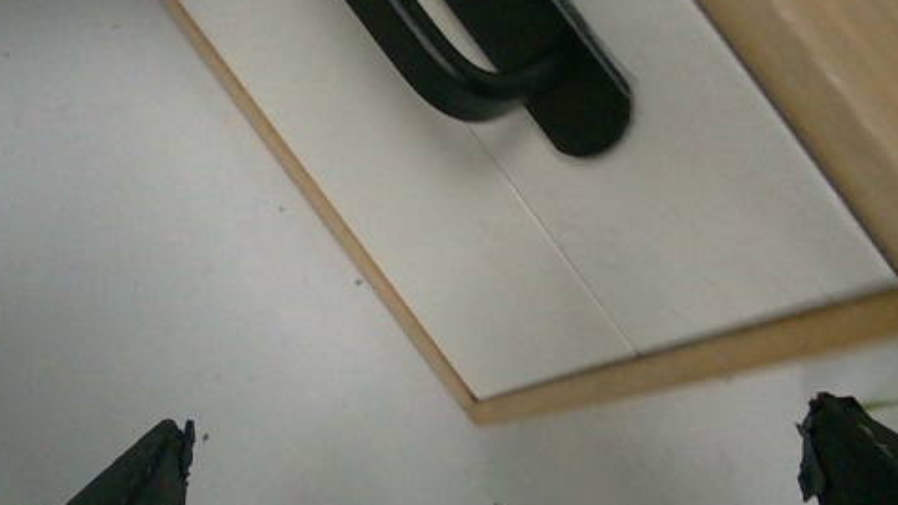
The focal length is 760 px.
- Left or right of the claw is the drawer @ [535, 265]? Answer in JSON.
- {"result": "right"}
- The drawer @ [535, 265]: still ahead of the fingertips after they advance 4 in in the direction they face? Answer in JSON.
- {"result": true}
